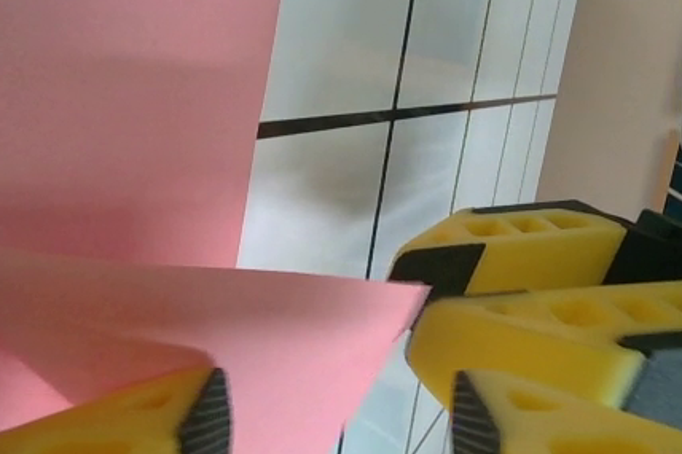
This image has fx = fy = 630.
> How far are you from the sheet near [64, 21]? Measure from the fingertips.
I estimate 6.8 cm.
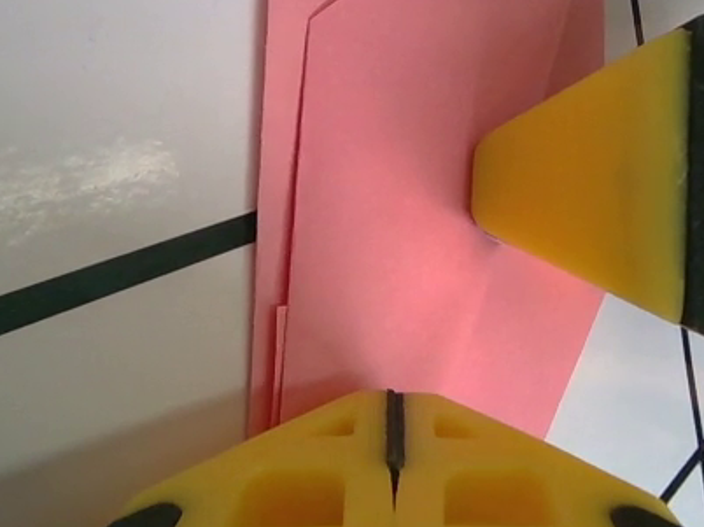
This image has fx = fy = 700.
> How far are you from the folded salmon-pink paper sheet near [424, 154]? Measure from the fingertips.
I estimate 4.5 cm.
